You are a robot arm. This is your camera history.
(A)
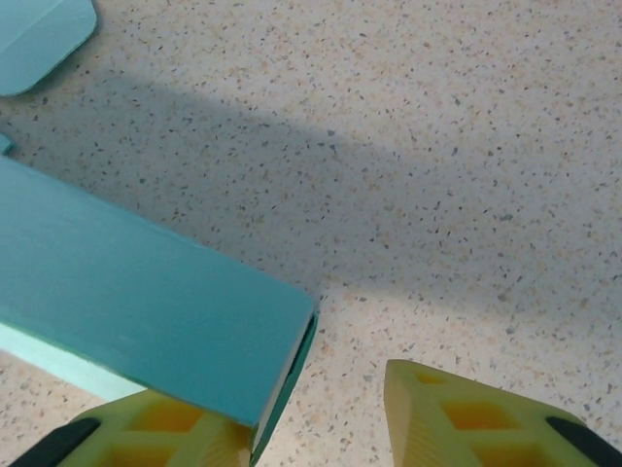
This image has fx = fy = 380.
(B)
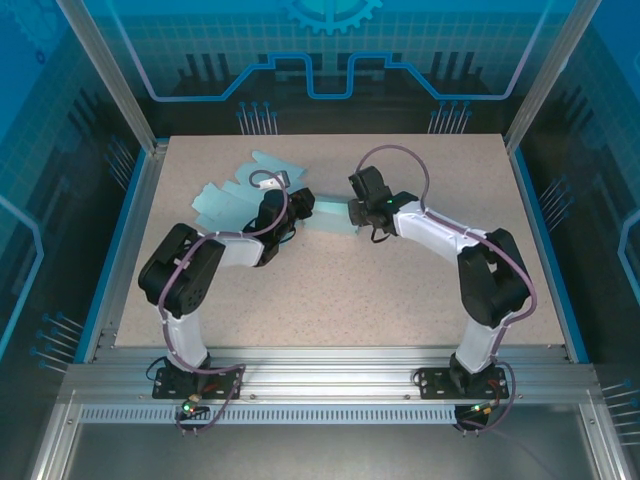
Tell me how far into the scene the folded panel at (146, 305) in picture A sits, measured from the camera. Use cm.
7.3 cm
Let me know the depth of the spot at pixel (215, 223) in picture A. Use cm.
20.8 cm
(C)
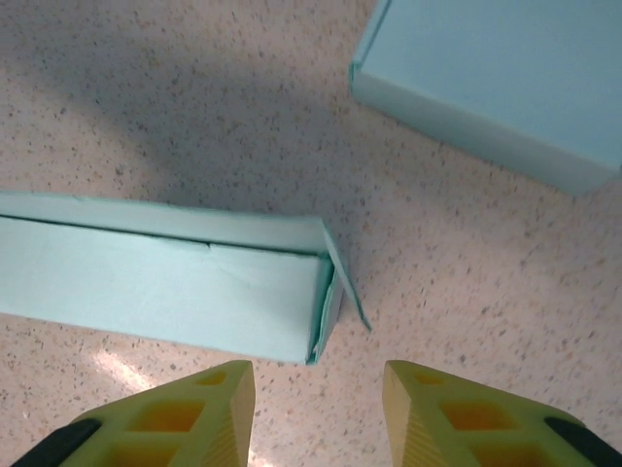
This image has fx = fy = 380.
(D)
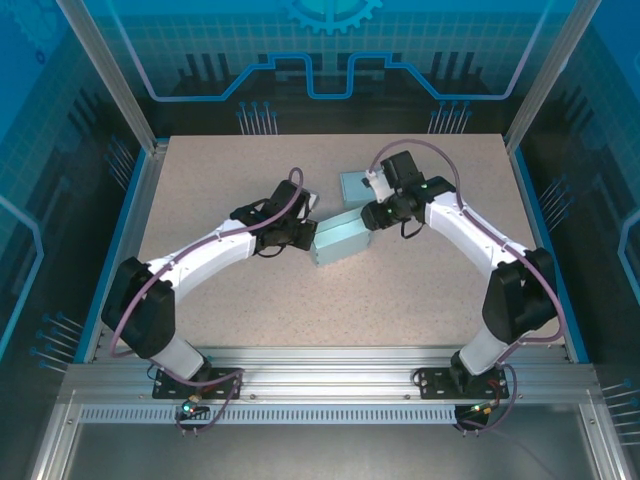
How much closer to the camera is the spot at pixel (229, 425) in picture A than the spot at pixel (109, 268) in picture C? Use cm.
7.2 cm
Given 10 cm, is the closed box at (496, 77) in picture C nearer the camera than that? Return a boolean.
false
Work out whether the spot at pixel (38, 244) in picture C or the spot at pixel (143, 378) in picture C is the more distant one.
the spot at pixel (143, 378) in picture C
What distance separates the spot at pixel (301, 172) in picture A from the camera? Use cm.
21.4 cm
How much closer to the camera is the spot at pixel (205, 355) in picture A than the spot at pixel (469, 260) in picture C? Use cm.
16.0 cm
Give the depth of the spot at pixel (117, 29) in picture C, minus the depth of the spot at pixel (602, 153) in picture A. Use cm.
5.1 cm
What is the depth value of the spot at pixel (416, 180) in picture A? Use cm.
21.4 cm
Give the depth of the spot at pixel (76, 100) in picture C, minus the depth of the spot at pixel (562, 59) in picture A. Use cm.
3.7 cm
